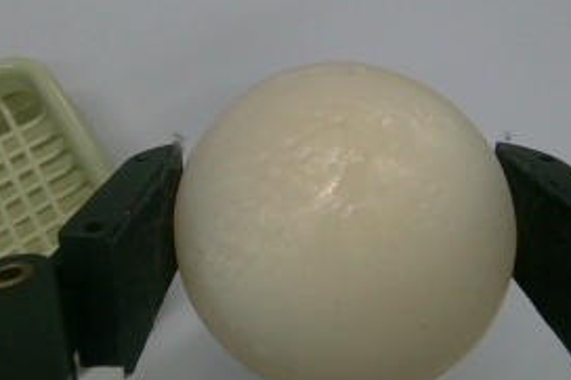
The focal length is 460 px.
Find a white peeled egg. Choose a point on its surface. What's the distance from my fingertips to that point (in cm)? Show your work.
Where the fingertips would meet: pixel (331, 173), depth: about 11.2 cm
White peeled egg: pixel (347, 217), depth: about 7.4 cm
Ahead = object depth - fingertip depth = 7.4 - 11.2 = -3.8 cm
Right of the fingertips: about -0.1 cm
Down from the fingertips: about 0.5 cm
Distance = sqrt(ahead^2 + right^2 + down^2) = sqrt((-3.8)^2 + (-0.1)^2 + 0.5^2) = 3.8 cm
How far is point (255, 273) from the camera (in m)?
0.074
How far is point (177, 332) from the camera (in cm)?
17.3
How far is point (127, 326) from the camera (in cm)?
6.9
